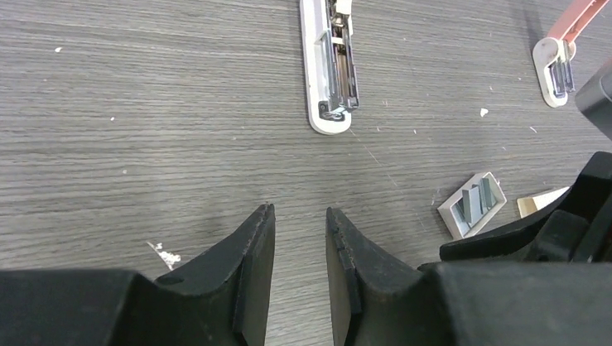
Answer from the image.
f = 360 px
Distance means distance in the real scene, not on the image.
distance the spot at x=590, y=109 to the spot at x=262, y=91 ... 173 millimeters
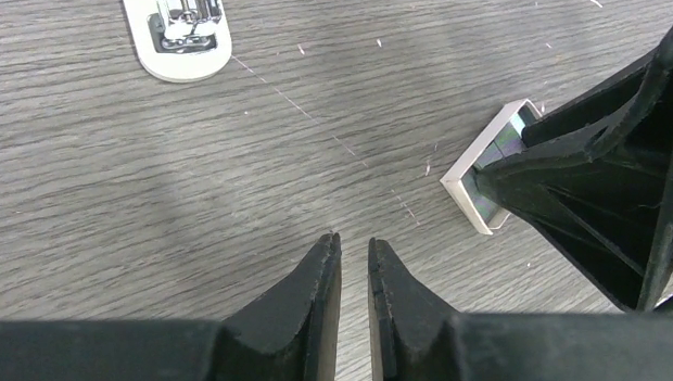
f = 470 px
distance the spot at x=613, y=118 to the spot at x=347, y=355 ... 122 millimeters
